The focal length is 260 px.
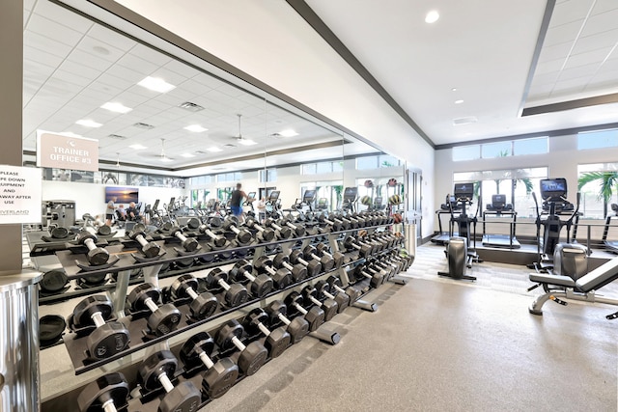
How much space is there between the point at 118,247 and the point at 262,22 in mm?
2276

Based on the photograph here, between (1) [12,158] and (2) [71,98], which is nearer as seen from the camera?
(1) [12,158]

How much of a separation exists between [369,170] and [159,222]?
401 centimetres

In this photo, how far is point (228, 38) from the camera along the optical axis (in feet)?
6.82

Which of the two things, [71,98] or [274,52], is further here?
[274,52]

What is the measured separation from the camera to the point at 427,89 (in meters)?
5.27

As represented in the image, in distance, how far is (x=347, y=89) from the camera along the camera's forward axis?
3961 mm

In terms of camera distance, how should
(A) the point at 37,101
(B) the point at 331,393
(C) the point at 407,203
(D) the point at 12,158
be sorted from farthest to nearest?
1. (C) the point at 407,203
2. (B) the point at 331,393
3. (A) the point at 37,101
4. (D) the point at 12,158

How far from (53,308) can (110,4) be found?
295 cm

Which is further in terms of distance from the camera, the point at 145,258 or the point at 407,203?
the point at 407,203

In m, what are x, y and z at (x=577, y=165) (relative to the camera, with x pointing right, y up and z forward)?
(7.99, 1.20, 7.66)

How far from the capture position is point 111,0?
1431mm

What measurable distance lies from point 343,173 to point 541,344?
2.97 m

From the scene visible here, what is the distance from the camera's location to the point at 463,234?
627 centimetres

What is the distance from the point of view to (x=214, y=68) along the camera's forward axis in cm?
203

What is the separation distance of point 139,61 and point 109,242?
50.4 inches

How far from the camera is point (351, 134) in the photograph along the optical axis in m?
3.96

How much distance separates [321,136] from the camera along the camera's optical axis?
3609 mm

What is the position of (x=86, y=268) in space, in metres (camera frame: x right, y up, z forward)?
(-1.03, -0.29, 1.19)

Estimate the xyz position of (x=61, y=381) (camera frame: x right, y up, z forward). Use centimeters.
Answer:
(-186, -132, 193)

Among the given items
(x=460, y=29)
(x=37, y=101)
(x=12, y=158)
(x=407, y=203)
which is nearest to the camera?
(x=12, y=158)

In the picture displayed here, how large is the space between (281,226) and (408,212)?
5.54 m

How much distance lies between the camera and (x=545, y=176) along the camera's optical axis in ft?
26.6
